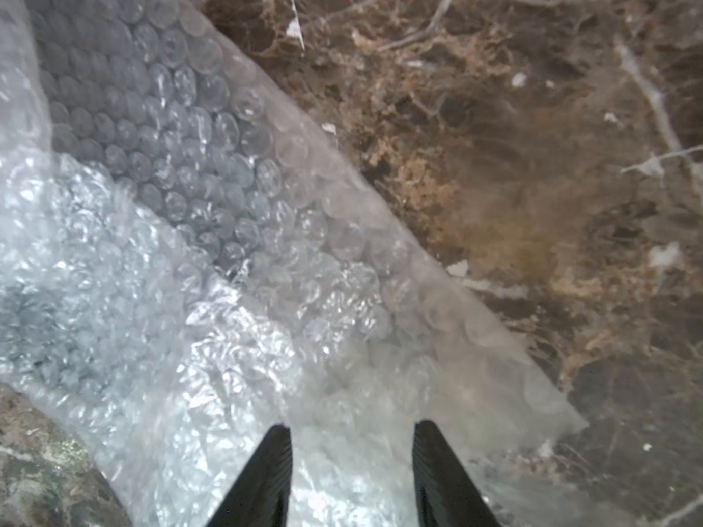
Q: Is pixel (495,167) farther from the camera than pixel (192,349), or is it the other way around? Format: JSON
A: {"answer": "pixel (192,349)"}
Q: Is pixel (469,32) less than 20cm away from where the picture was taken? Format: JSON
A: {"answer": true}
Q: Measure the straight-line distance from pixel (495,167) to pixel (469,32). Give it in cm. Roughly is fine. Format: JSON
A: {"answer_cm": 4}
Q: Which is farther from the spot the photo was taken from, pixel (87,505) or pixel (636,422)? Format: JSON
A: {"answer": "pixel (87,505)"}
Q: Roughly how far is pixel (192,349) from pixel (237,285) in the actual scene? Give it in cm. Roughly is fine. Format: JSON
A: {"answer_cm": 3}
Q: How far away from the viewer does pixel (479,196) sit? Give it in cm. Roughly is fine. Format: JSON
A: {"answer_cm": 11}
